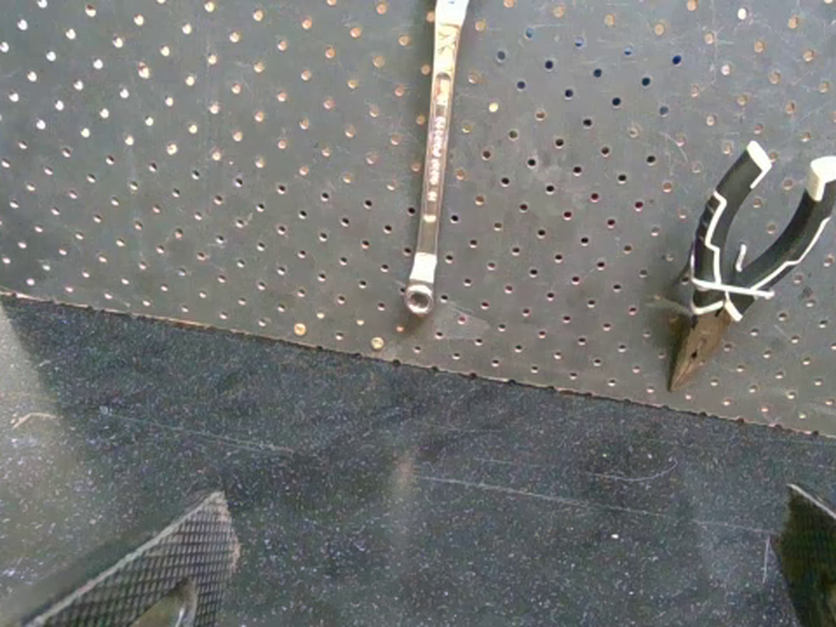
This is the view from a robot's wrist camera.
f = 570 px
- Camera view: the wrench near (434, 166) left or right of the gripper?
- Confirmed: left.
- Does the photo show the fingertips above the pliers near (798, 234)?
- No.
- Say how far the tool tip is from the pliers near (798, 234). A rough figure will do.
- Around 25 centimetres to the pliers near (798, 234).
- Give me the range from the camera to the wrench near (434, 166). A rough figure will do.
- The depth is 31 centimetres.
